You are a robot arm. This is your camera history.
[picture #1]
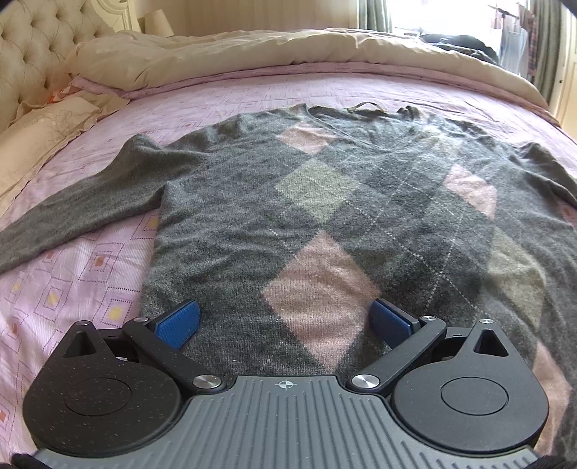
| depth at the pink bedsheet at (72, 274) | 0.162m |
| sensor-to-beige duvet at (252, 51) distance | 0.540m |
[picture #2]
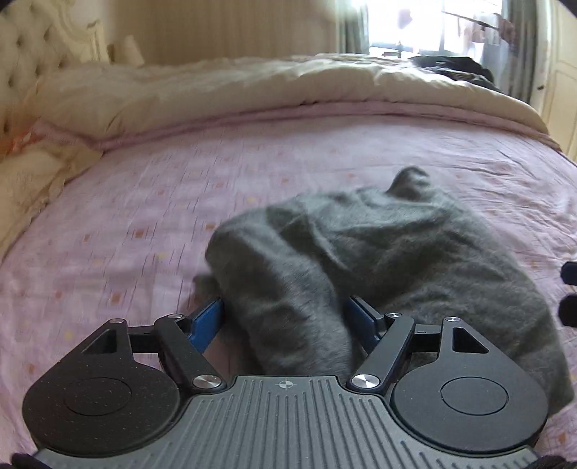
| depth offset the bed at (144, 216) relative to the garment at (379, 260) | 0.123m |
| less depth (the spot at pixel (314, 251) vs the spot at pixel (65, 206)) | The spot at pixel (314, 251) |
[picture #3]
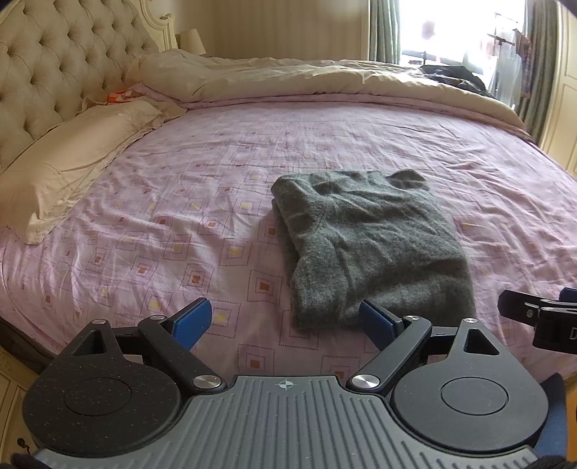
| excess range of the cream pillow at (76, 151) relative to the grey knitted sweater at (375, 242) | 0.232m |
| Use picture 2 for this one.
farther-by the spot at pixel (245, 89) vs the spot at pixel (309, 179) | 0.164m |
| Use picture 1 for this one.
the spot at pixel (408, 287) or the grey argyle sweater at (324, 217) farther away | The grey argyle sweater at (324, 217) |
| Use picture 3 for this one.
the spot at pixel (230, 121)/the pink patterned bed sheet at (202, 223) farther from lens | The spot at pixel (230, 121) |
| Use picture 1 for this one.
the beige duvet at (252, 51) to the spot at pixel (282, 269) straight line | 0.627m |
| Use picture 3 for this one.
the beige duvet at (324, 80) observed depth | 0.785m |
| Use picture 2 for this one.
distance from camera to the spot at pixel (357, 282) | 0.140m |
